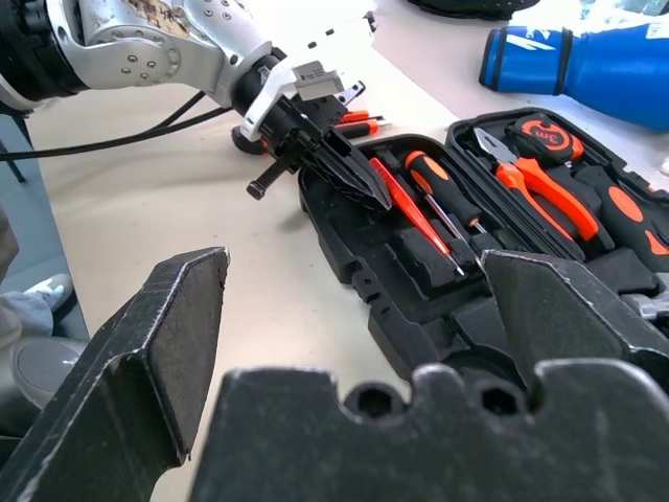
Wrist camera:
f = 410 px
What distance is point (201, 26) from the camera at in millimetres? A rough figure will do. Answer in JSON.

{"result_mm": 252}

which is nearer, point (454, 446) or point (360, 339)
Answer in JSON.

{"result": "point (454, 446)"}

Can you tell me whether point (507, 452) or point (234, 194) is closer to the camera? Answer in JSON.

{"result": "point (507, 452)"}

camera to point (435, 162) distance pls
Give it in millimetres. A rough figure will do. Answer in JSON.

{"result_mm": 335}

